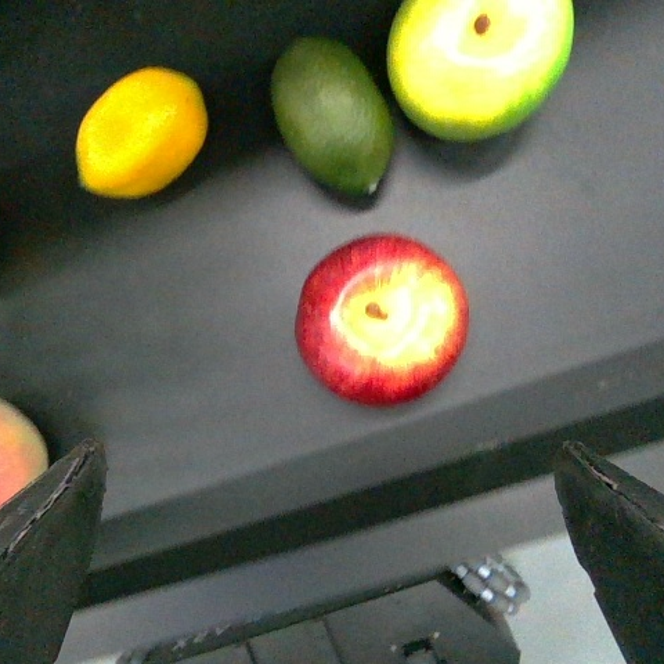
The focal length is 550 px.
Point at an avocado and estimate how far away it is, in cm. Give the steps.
Position in the image: (332, 114)
Endpoints: (290, 46), (375, 191)
Apparent span = √((375 − 290)² + (191 − 46)²) = 168 px
Real span ≈ 8.7 cm
Depth = focal length × real span ÷ apparent span = 550 × 8.7 ÷ 168 = 28.5 cm
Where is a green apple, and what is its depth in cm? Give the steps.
Position in the image: (479, 62)
Endpoints: (388, 71), (563, 71)
Apparent span = 563 − 388 = 175 px
Real span ≈ 8.1 cm
Depth = focal length × real span ÷ apparent span = 550 × 8.1 ÷ 175 = 25.5 cm
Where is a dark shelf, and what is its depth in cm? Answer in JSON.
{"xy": [184, 361], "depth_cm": 33.6}
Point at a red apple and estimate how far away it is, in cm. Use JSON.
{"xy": [382, 318], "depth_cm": 25.2}
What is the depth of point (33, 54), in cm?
36.9
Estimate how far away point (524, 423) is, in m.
0.289
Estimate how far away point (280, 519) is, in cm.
30.2
